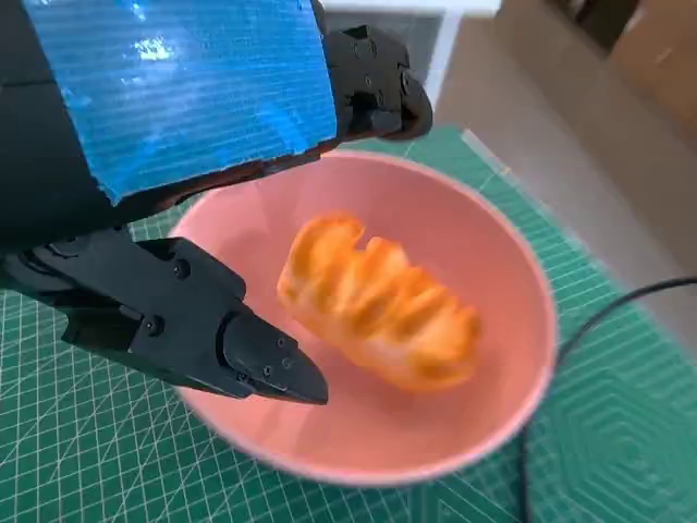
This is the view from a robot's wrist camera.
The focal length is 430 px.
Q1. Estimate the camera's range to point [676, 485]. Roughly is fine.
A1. 10 inches

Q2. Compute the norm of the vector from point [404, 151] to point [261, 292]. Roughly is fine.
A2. 10 inches

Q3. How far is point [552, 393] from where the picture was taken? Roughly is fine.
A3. 12 inches

